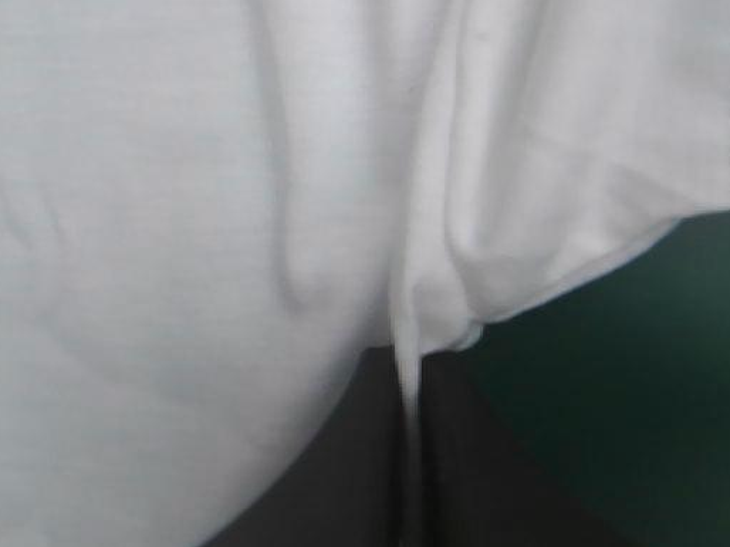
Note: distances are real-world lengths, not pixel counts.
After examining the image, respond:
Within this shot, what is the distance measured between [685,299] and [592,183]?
0.025m

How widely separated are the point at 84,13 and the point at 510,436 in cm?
10.8

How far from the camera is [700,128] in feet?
0.366

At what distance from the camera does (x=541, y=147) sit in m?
0.116

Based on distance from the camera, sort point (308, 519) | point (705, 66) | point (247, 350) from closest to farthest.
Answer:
point (308, 519) → point (705, 66) → point (247, 350)

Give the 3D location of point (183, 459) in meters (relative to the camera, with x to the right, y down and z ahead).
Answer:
(-0.036, 0.036, 0.145)

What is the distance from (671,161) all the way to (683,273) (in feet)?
0.064

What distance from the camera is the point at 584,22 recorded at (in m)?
0.112

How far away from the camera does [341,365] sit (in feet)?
0.437

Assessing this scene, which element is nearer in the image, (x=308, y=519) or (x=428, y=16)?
(x=308, y=519)

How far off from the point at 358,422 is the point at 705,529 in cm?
7.2

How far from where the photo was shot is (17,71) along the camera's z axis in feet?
0.451

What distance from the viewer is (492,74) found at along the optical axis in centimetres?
11.8

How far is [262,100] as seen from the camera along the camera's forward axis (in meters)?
0.128

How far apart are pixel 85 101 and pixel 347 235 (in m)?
0.057

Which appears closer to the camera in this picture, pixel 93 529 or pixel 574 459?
pixel 574 459

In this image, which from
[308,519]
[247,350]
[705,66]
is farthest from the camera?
[247,350]

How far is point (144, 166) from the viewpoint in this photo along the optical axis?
5.31 inches

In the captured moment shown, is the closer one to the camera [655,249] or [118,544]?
[655,249]

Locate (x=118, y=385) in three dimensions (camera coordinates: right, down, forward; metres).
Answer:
(-0.049, 0.022, 0.145)

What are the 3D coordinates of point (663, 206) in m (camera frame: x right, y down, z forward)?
(0.050, -0.011, 0.115)

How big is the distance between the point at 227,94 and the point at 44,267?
0.169 ft

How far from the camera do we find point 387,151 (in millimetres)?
124
